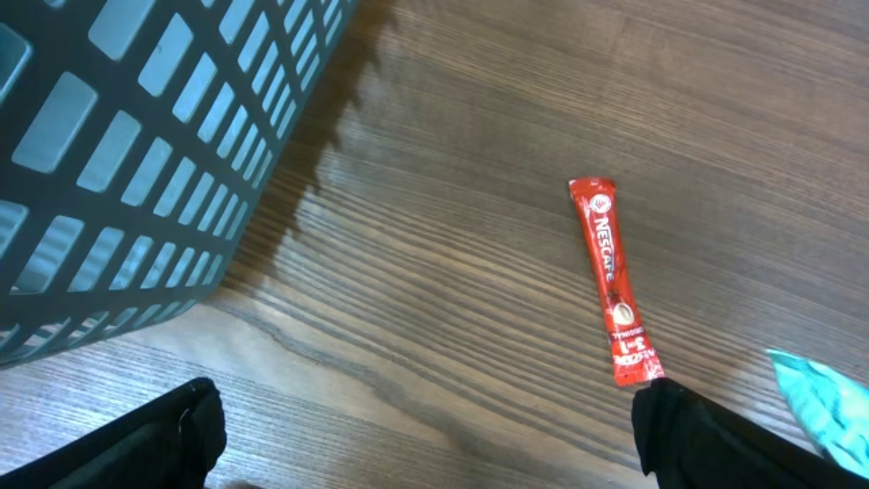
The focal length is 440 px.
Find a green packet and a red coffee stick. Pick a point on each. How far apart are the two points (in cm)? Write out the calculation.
Green packet: at (828, 400), depth ≈ 32.6 cm
Red coffee stick: at (638, 367), depth ≈ 31.5 cm
Difference across the image ≈ 15.1 cm
Depth difference = 32.6 − 31.5 = 1.1 cm
Total distance = √(difference across the image² + depth difference²) = √(15.1² + 1.1²) = 15.1 cm
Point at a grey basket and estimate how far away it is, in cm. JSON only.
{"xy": [155, 87], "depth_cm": 14.9}
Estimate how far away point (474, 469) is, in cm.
30.7
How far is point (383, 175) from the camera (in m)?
0.332
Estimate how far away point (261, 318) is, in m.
0.312
